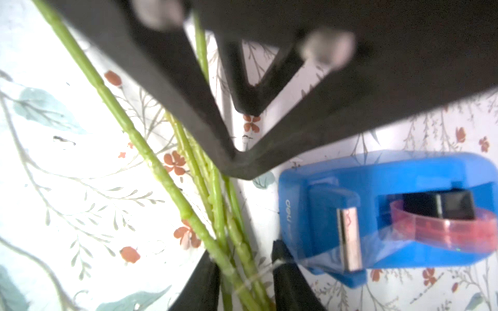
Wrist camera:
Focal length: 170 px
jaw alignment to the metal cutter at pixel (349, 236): Right by 0.043 meters and up by 0.025 meters
